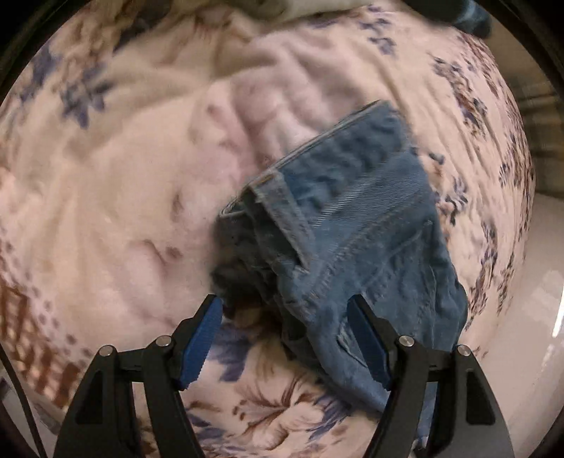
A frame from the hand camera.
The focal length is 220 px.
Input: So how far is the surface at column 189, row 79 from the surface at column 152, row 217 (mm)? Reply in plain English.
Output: It comes to 123 millimeters.
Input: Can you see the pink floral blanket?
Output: yes
